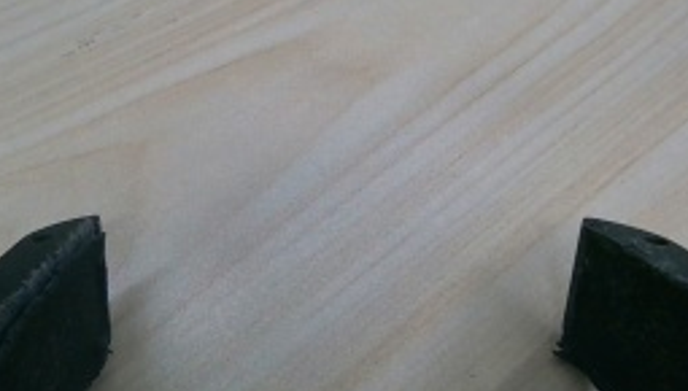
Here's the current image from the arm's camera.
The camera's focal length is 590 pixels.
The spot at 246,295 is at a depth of 110 millimeters.
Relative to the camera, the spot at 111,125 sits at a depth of 125 millimeters.
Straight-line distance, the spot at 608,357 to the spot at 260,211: 66 millimeters.
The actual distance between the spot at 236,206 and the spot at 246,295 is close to 19 millimeters.
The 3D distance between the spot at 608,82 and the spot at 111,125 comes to 114 millimeters.
